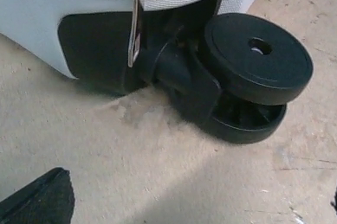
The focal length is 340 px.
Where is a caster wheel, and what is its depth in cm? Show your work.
Pixel: (256, 62)
Endpoints: (209, 24), (300, 92)
Size in the image = sqrt((300 - 209)**2 + (92 - 24)**2) = 114 px
Physical size ~ 5.3 cm
Depth = focal length * physical size / size in the image = 340 * 5.3 / 114 = 15.8 cm
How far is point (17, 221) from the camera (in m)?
0.068
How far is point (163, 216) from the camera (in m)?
0.147
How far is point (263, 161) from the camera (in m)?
0.173
